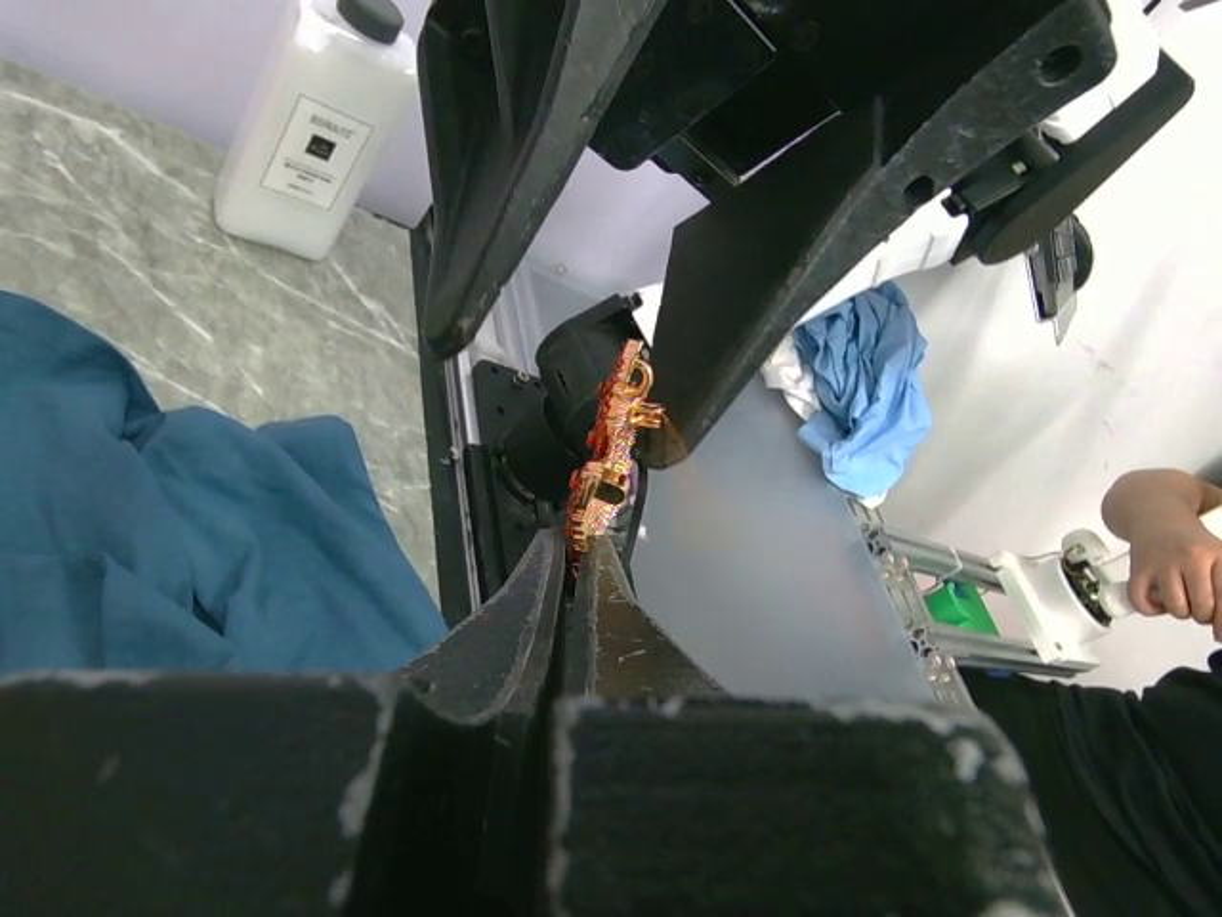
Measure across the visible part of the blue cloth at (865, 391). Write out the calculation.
Actual size ~ 11.6 cm
Edges: (817, 395), (921, 387)
Size in pixels = sqrt((921 - 817)**2 + (395 - 387)**2) = 104 px
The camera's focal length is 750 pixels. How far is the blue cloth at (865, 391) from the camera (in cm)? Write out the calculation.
Distance from the camera = focal length * actual size / size in pixels = 750 * 11.6 / 104 = 83.7 cm
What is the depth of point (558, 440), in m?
0.488
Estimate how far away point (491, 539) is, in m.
0.484
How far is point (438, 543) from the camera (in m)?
0.468
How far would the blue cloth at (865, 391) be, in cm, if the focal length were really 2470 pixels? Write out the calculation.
Distance from the camera = focal length * actual size / size in pixels = 2470 * 11.6 / 104 = 275.5 cm
